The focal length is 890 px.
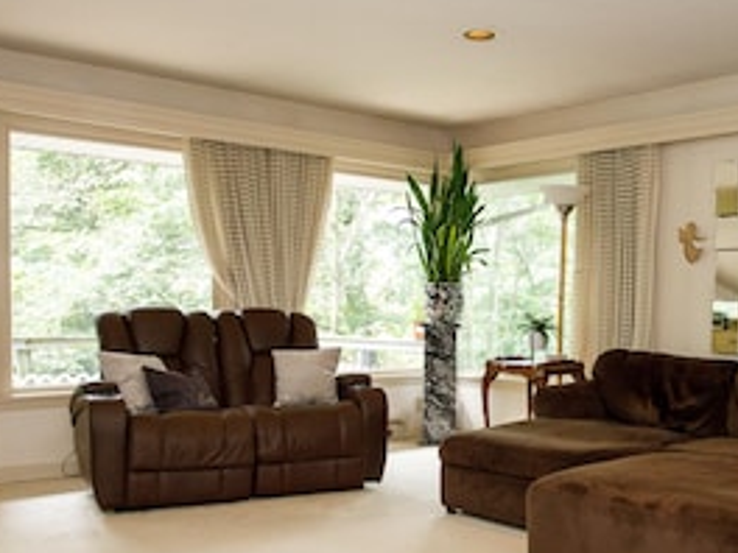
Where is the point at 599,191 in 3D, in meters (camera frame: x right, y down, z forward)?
(1.56, -0.57, 5.90)

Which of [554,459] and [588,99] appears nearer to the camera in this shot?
[554,459]

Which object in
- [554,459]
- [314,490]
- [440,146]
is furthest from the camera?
[440,146]

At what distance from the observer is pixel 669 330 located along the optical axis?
5.51m

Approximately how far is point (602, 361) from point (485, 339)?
1.92m

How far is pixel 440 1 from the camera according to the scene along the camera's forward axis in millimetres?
4144

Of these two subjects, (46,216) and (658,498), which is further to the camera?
(46,216)

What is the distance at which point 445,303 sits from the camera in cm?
638

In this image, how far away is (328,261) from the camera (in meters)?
7.14

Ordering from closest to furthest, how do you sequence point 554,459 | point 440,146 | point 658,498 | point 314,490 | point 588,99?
point 658,498 → point 554,459 → point 314,490 → point 588,99 → point 440,146

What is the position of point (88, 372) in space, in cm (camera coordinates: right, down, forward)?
(-175, 64, 606)

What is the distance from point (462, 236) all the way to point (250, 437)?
92.2 inches

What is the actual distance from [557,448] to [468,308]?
3.23m

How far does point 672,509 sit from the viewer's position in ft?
8.95

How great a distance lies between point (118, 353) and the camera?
524 cm

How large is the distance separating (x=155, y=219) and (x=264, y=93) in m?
1.11

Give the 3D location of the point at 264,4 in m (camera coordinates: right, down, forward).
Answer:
(-0.45, -1.23, 4.37)

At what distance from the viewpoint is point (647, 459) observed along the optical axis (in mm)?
3468

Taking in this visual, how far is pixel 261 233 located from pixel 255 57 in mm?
1383

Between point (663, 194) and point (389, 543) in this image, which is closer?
point (389, 543)

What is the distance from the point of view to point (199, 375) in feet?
17.6

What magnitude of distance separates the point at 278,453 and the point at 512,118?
3.26 m

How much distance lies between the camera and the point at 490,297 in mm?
7062
